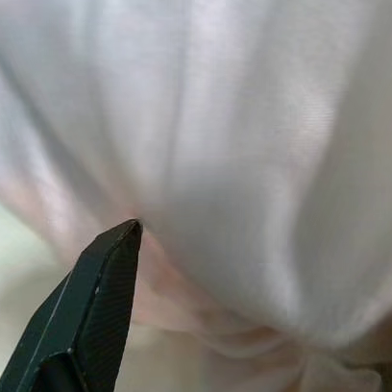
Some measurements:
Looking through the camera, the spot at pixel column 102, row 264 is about 0.088 m away.
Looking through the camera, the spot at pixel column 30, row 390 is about 0.067 m away.
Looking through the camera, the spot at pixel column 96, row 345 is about 0.081 m away.
